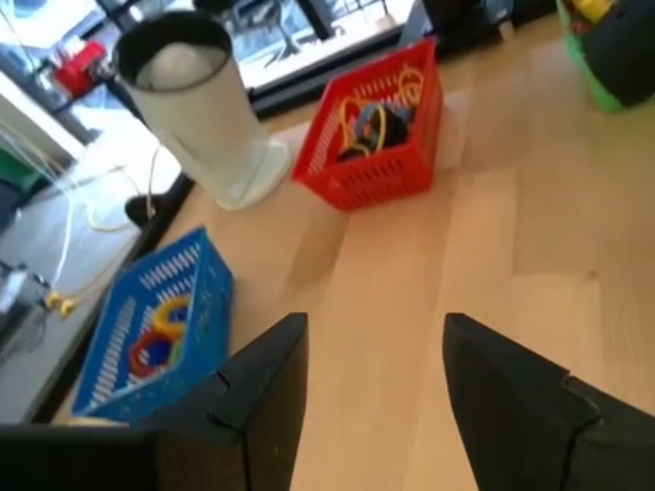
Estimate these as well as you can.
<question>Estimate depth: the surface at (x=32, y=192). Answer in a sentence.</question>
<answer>Relative to the camera, the surface at (x=32, y=192) sits at a depth of 186.2 in.</answer>
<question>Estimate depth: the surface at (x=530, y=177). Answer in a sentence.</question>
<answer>Relative to the camera, the surface at (x=530, y=177) sits at a depth of 12.9 in.</answer>
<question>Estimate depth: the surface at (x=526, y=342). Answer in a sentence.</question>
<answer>Relative to the camera, the surface at (x=526, y=342) sits at a depth of 10.0 in.</answer>
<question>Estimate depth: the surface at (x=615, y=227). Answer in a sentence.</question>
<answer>Relative to the camera, the surface at (x=615, y=227) sits at a depth of 10.6 in.</answer>
